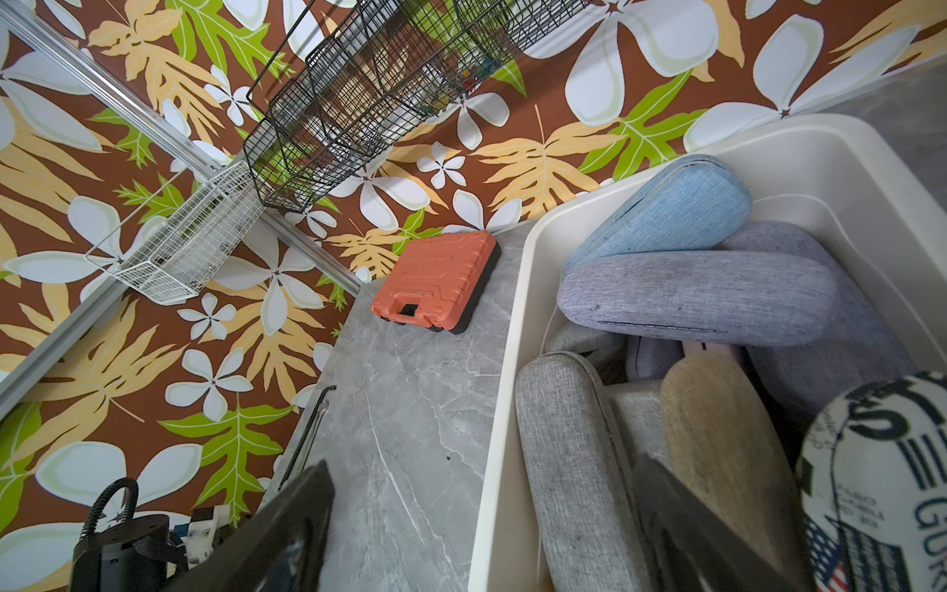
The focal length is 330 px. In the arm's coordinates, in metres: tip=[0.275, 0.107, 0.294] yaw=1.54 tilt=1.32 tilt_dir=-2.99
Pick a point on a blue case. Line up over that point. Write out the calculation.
Blue case: pixel (688, 208)
Going straight down, the gripper lands at: (625, 565)
Error right in the picture: about 0.110 m
Error up in the picture: about 0.170 m
Picture right, in the arm's axes = (cos(yaw), sin(yaw)) = (cos(1.54), sin(1.54)) = (0.031, 1.000)
Picture up, in the arm's axes = (-sin(yaw), cos(yaw)) = (-1.000, 0.031)
Move = error right * picture right + error up * picture up = 0.110 * (0.031, 1.000) + 0.170 * (-1.000, 0.031) = (-0.167, 0.115) m
Target = tip + move = (0.275, 0.107) + (-0.167, 0.115) = (0.108, 0.222) m
Distance to move = sqrt((-0.167)^2 + 0.115^2) = 0.203 m
Lined up already (within 0.02 m)? 0.203 >= 0.02, so no
